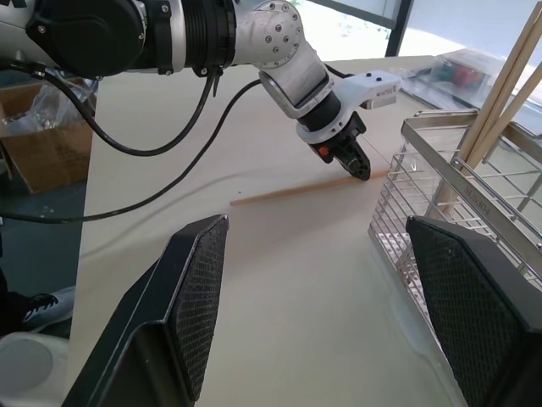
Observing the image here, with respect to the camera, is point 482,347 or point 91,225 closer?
point 482,347

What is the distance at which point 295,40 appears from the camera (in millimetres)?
292

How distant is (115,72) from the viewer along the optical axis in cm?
22.9

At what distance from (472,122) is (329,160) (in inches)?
6.12

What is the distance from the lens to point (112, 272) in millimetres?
314

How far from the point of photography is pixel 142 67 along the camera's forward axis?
0.254m

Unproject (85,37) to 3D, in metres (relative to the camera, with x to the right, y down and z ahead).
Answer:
(-0.114, -0.103, 0.206)

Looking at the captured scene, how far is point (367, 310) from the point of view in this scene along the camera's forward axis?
0.297 meters

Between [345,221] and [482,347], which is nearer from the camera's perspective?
[482,347]

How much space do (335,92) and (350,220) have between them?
14.2cm

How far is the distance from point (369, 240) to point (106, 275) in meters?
0.267

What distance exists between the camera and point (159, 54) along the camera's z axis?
0.246 m

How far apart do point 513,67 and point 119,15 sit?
27.9cm

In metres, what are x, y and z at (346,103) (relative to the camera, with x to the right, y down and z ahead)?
(0.082, -0.105, 0.350)

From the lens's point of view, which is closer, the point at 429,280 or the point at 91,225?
the point at 429,280

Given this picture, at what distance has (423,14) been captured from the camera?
0.925m

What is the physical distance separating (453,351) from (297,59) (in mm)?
288

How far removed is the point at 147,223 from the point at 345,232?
0.216 metres

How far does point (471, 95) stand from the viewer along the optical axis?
64.6cm

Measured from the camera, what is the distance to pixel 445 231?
8.1cm

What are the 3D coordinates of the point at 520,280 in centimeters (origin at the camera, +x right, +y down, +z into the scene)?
(4.9, 1.5, 6.4)

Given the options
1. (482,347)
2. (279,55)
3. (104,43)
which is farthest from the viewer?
(279,55)

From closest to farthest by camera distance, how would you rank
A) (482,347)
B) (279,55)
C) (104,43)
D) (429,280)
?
(482,347) < (429,280) < (104,43) < (279,55)
